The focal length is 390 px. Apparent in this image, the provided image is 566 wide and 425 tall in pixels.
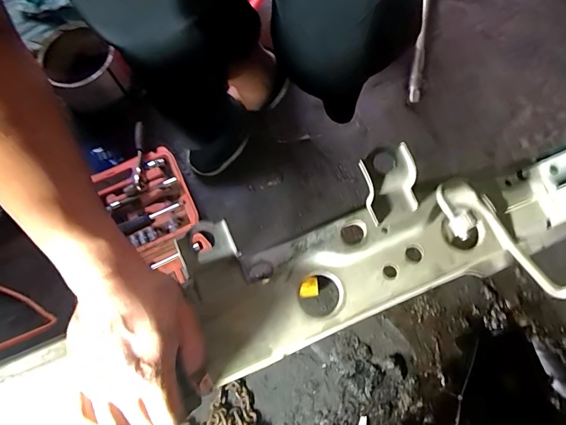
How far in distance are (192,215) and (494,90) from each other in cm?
66.8

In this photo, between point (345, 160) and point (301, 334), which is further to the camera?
point (345, 160)

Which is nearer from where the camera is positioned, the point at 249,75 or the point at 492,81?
the point at 249,75

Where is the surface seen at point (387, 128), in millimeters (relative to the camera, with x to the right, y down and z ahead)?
(218, -176, 821)

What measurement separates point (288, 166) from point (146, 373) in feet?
1.794

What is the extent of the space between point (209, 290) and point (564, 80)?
0.873m

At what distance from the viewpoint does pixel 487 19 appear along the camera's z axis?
0.892 m

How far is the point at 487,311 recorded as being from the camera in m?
0.696

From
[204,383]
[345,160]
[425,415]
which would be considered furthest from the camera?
[345,160]

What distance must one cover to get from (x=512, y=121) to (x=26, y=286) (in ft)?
3.438

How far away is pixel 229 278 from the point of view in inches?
14.62

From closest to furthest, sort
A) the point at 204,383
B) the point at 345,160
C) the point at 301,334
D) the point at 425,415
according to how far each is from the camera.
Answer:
1. the point at 204,383
2. the point at 301,334
3. the point at 425,415
4. the point at 345,160

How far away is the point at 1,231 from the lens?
826mm

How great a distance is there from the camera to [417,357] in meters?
0.666

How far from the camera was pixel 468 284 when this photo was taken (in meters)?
0.701

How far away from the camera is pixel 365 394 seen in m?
0.646

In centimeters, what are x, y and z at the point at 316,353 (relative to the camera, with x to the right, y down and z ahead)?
(5.7, 24.0, 66.7)

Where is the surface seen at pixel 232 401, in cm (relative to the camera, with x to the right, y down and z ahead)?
(-8.3, 30.9, 63.4)

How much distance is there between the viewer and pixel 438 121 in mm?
819

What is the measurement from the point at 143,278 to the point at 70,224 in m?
0.073

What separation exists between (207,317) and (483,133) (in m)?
0.705

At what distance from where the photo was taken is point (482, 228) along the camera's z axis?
0.411 metres

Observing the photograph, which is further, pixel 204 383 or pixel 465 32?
pixel 465 32
